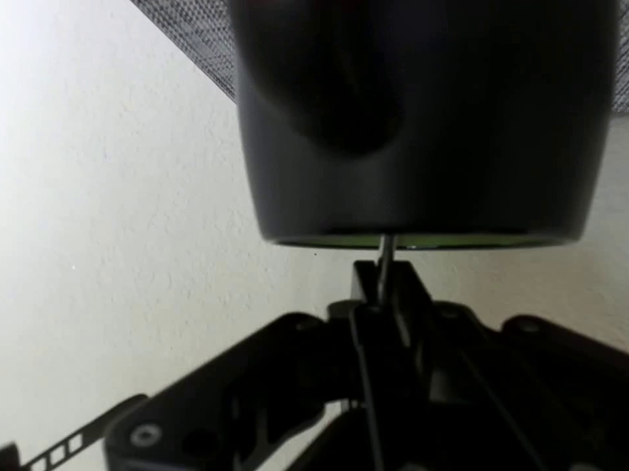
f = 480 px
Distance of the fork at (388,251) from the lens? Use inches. I'd say 6.0 in.
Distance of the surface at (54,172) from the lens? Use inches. I'd say 17.2 in.
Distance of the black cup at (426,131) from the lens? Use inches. I'd say 3.8 in.
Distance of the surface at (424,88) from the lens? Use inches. I'd say 3.8 in.
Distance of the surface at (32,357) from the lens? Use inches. I'd say 17.8 in.
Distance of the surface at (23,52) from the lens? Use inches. I'd say 17.2 in.
